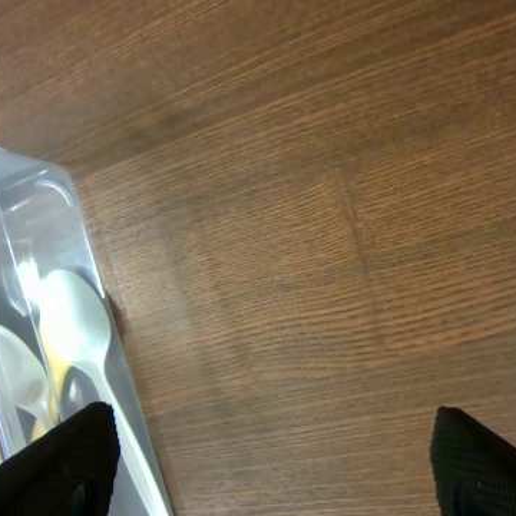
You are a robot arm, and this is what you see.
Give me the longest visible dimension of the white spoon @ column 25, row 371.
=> 5.9 cm.
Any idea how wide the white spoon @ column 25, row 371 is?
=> 2.3 cm or so.
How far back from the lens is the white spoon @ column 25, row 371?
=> Estimated at 28.7 cm.
